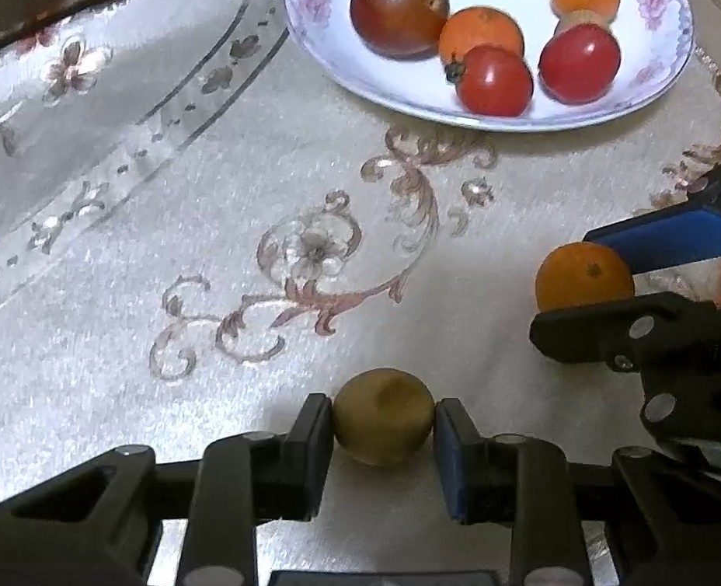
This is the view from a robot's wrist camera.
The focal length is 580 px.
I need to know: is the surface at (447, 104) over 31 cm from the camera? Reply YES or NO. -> NO
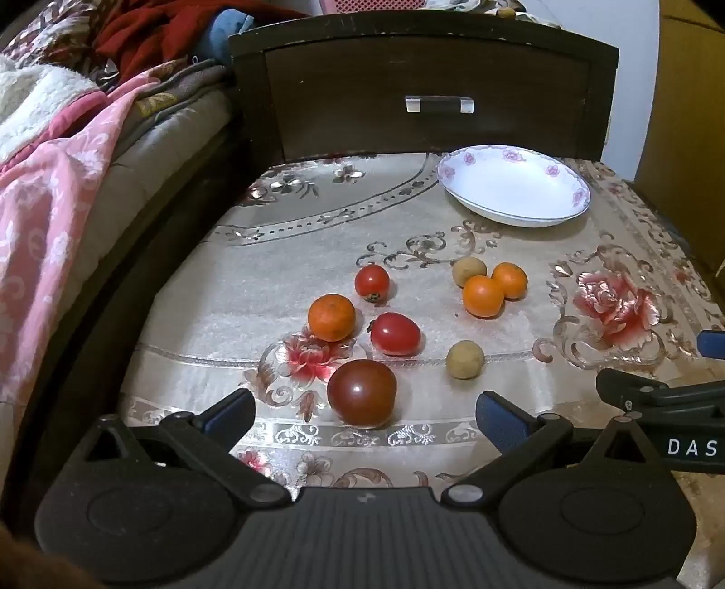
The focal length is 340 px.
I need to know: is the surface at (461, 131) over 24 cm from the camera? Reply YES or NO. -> YES
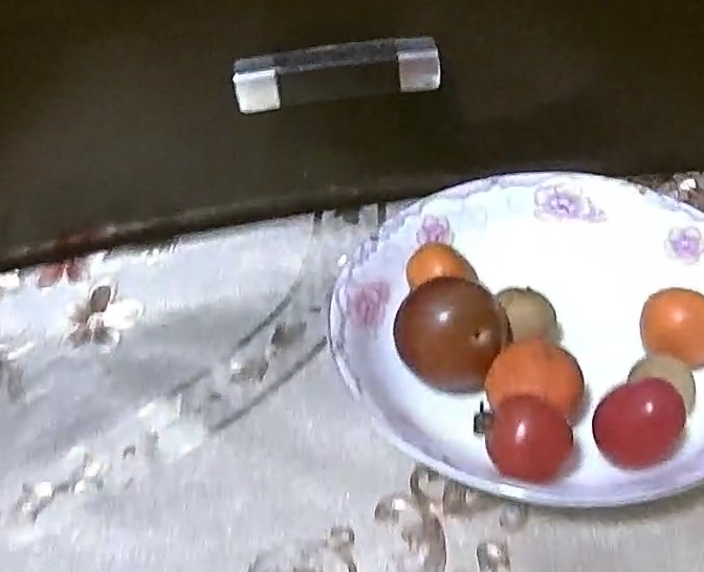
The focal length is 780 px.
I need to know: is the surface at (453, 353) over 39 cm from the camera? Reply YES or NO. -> NO
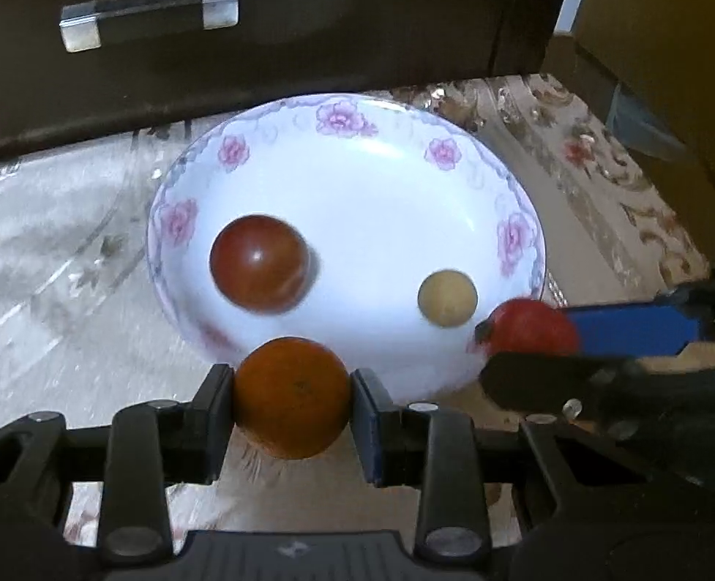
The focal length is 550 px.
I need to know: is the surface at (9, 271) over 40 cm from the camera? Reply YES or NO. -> NO
